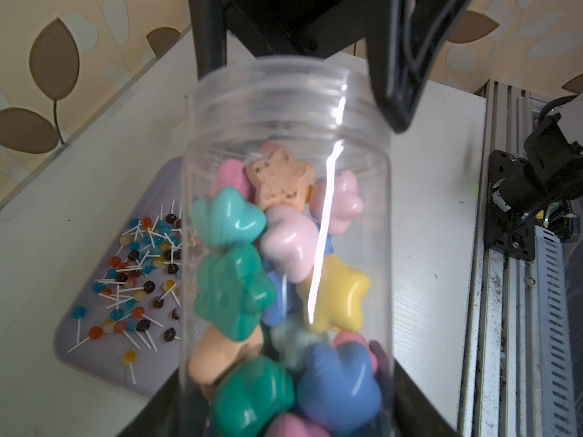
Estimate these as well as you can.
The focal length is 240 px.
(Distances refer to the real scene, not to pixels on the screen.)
| pixel column 104, row 419–pixel column 136, row 250 distance | 19 centimetres |
| true distance pixel column 28, row 119 to pixel column 530, row 35 | 94 centimetres |
| real distance pixel column 579, row 378 to pixel column 158, row 218 | 61 centimetres |
| far object pixel column 530, row 35 vs pixel column 28, row 119 | pixel column 530, row 35 |
